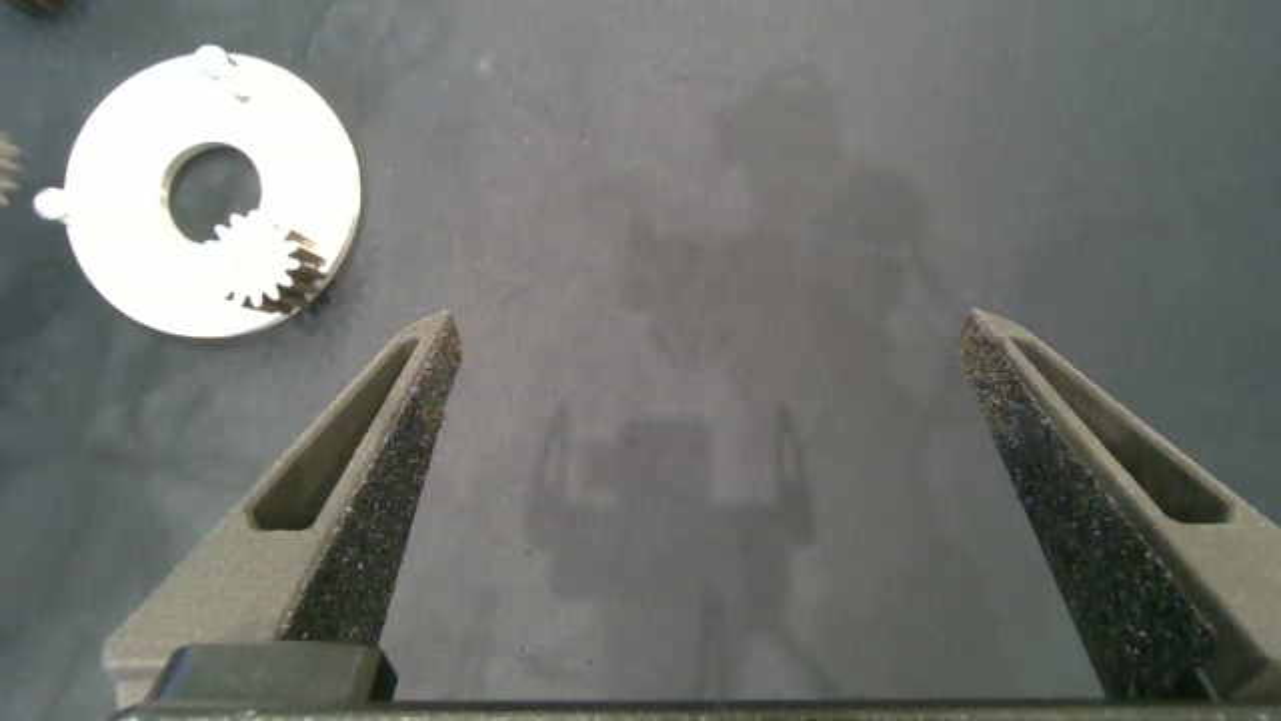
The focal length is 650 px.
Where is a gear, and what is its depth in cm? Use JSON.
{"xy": [269, 259], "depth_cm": 28.2}
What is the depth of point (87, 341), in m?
0.313
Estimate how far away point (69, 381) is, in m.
0.312
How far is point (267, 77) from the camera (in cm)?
31.3
